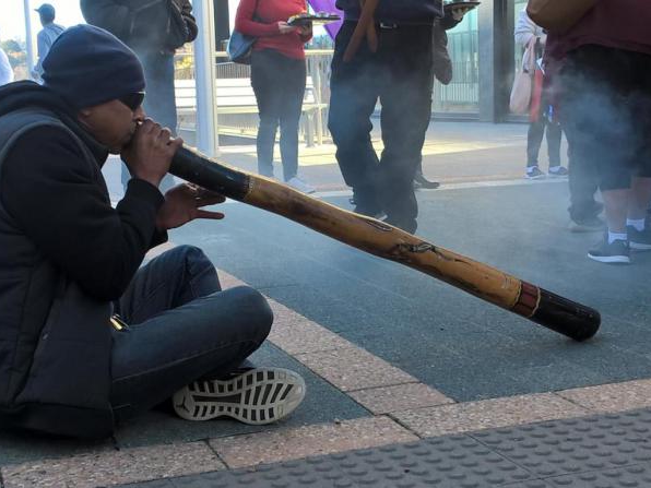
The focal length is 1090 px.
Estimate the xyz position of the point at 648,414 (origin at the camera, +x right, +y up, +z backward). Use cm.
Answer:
(84, -44, -284)

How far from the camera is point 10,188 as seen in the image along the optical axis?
8.02 feet

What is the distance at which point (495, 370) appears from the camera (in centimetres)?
333

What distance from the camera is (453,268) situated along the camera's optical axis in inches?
132

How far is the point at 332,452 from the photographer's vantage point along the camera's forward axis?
8.59 feet

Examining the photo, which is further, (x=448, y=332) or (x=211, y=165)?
(x=448, y=332)

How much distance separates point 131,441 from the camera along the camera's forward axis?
2.74m

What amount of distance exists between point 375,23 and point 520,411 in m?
2.92

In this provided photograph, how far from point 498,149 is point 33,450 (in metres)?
9.80

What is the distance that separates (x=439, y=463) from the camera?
2516 millimetres

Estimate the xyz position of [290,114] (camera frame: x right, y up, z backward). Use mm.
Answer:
(-269, 983, -8265)

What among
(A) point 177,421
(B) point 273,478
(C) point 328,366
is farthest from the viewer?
(C) point 328,366

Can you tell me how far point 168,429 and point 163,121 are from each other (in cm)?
447

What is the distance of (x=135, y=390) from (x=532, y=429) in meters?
0.99

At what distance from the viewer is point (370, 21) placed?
17.4 ft

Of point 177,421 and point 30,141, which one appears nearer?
point 30,141

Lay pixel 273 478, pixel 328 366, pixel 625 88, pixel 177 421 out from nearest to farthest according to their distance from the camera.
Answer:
pixel 273 478
pixel 177 421
pixel 328 366
pixel 625 88

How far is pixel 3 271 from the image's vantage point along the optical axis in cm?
250

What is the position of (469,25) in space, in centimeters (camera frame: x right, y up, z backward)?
(233, 354, -1773)

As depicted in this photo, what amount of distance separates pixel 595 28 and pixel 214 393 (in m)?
2.79

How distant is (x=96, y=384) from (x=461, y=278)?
1.25 m

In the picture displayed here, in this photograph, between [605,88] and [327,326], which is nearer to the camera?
[327,326]

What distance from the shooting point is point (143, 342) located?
2.67m
